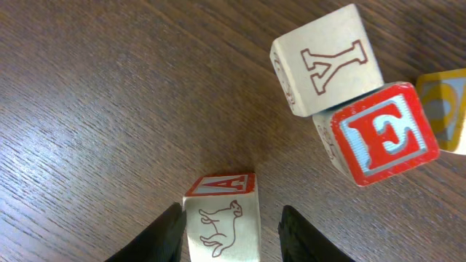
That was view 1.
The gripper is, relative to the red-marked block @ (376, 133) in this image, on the left.
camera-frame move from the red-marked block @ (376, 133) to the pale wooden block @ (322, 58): 2 cm to the left, 3 cm up and 0 cm back
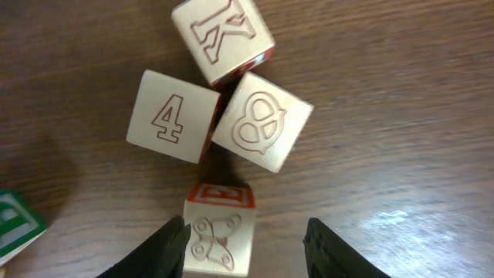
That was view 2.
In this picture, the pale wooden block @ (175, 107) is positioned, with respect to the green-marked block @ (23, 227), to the right.
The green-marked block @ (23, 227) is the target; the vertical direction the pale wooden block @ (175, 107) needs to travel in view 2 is down.
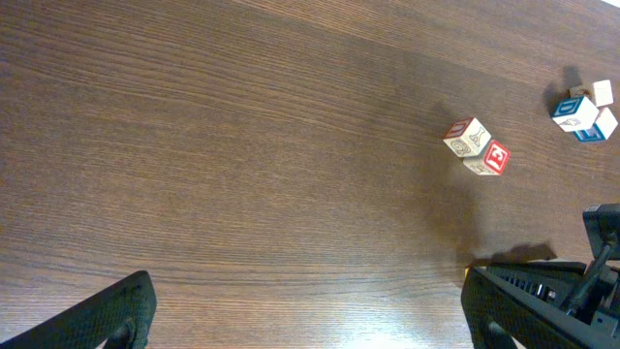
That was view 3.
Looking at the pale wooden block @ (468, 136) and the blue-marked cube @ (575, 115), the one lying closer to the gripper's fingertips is the pale wooden block.
